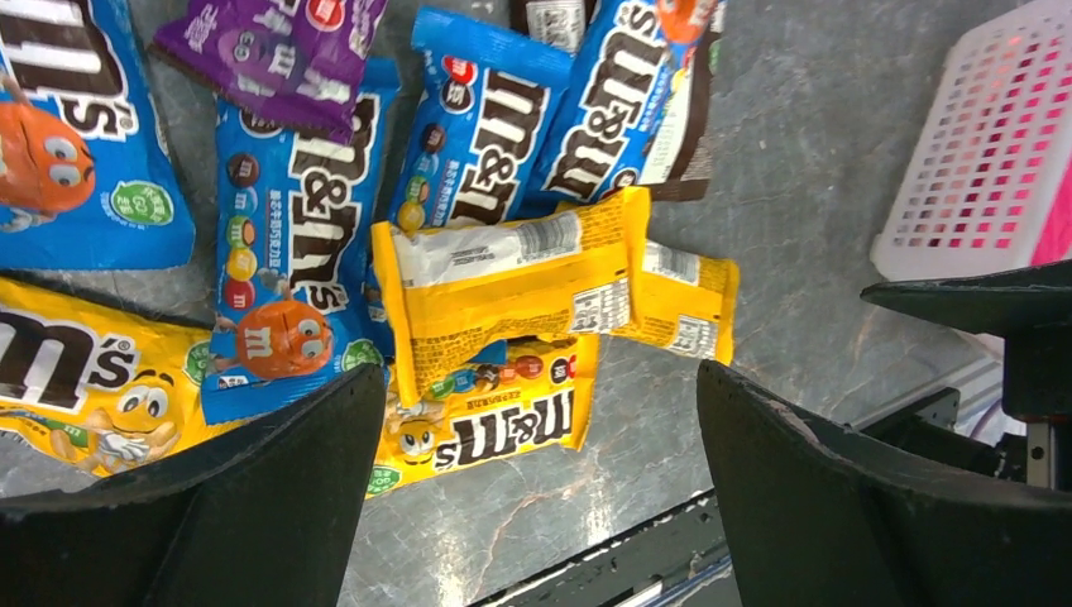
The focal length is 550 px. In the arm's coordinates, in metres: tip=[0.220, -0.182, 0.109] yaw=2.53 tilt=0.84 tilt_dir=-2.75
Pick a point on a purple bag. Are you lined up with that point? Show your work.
Purple bag: pixel (277, 51)
Going straight down, the gripper lands at: (456, 328)
Error right in the picture ≈ -0.050 m
Error up in the picture ≈ 0.091 m
Picture right, in the arm's axes = (cos(yaw), sin(yaw)) = (cos(2.53), sin(2.53)) = (-0.819, 0.574)
Picture up, in the arm's axes = (-sin(yaw), cos(yaw)) = (-0.574, -0.819)
Move = error right * picture right + error up * picture up = -0.050 * (-0.819, 0.574) + 0.091 * (-0.574, -0.819) = (-0.011, -0.103) m
Goal = tip + move = (0.220, -0.182) + (-0.011, -0.103) = (0.209, -0.285) m
Length of the move = sqrt((-0.011)^2 + (-0.103)^2) = 0.104 m
Lined up (within 0.02 m)? 0.104 >= 0.02, so no
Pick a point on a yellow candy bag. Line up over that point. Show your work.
Yellow candy bag: pixel (101, 367)
Going straight down, the gripper lands at: (456, 328)
Error right in the picture ≈ -0.106 m
Error up in the picture ≈ -0.002 m
Picture right, in the arm's axes = (cos(yaw), sin(yaw)) = (cos(2.53), sin(2.53)) = (-0.819, 0.574)
Picture up, in the arm's axes = (-sin(yaw), cos(yaw)) = (-0.574, -0.819)
Move = error right * picture right + error up * picture up = -0.106 * (-0.819, 0.574) + (-0.002) * (-0.574, -0.819) = (0.088, -0.059) m
Goal = tip + move = (0.220, -0.182) + (0.088, -0.059) = (0.308, -0.241) m
Length of the move = sqrt(0.088^2 + (-0.059)^2) = 0.106 m
Lined up already (within 0.02 m)? 0.106 >= 0.02, so no
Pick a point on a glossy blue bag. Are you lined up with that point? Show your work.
Glossy blue bag: pixel (300, 180)
Going straight down, the gripper lands at: (456, 328)
Error right in the picture ≈ -0.045 m
Error up in the picture ≈ 0.052 m
Picture right, in the arm's axes = (cos(yaw), sin(yaw)) = (cos(2.53), sin(2.53)) = (-0.819, 0.574)
Picture up, in the arm's axes = (-sin(yaw), cos(yaw)) = (-0.574, -0.819)
Move = error right * picture right + error up * picture up = -0.045 * (-0.819, 0.574) + 0.052 * (-0.574, -0.819) = (0.007, -0.068) m
Goal = tip + move = (0.220, -0.182) + (0.007, -0.068) = (0.227, -0.250) m
Length of the move = sqrt(0.007^2 + (-0.068)^2) = 0.068 m
Lined up (within 0.02 m)? 0.068 >= 0.02, so no
